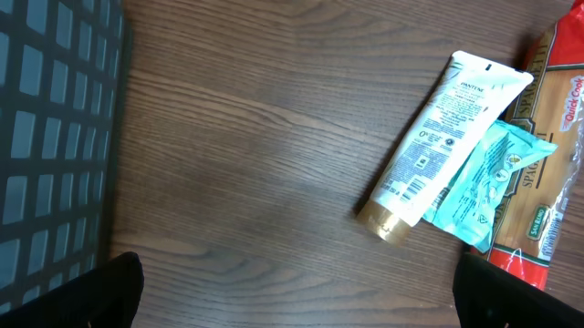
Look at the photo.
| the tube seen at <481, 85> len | 208 mm |
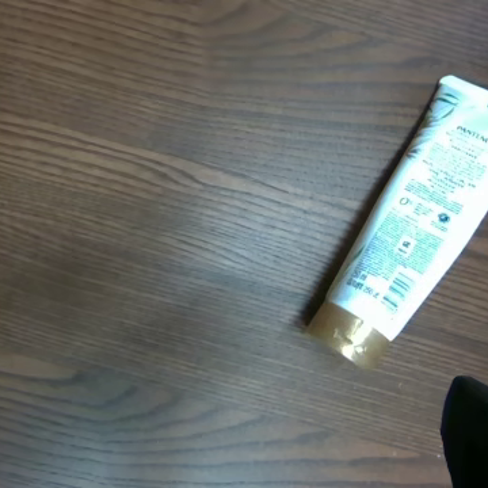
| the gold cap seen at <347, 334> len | 47 mm |
